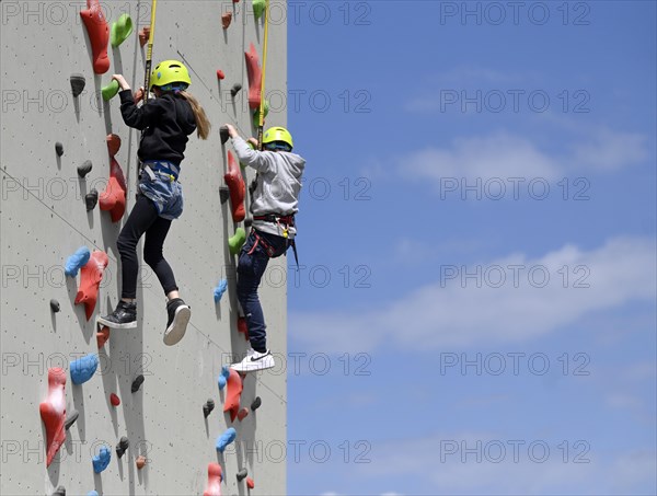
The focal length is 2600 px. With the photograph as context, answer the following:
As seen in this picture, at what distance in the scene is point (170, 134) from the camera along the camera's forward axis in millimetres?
13980

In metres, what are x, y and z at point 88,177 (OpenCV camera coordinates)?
(-1.25, -0.36, 13.53)

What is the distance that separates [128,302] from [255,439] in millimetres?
6659

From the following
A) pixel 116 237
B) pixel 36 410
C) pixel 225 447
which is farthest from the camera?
pixel 225 447

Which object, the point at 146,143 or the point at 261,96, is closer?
the point at 146,143

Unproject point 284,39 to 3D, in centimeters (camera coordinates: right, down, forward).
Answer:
(-39, -184, 2301)

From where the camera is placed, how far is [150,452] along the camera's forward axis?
15.2m

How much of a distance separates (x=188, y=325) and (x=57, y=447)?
14.0 feet

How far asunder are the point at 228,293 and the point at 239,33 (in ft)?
7.45

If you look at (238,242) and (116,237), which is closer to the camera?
(116,237)

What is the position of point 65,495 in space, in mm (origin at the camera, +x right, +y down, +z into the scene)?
(-1277, 1200, 12618)

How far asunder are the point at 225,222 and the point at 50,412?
20.3 feet

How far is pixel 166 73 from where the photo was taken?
555 inches

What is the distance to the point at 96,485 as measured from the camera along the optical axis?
44.4ft

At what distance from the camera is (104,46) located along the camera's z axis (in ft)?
45.4

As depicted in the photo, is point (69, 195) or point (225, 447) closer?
point (69, 195)

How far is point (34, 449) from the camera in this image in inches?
475

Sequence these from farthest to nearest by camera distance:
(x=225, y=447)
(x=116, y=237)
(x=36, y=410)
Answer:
(x=225, y=447) > (x=116, y=237) > (x=36, y=410)

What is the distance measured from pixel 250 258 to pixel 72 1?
417cm

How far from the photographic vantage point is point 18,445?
1172 cm

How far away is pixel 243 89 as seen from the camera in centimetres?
1971

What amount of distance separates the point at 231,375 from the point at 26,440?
6.37 meters

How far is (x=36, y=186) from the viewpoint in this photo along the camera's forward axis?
483 inches
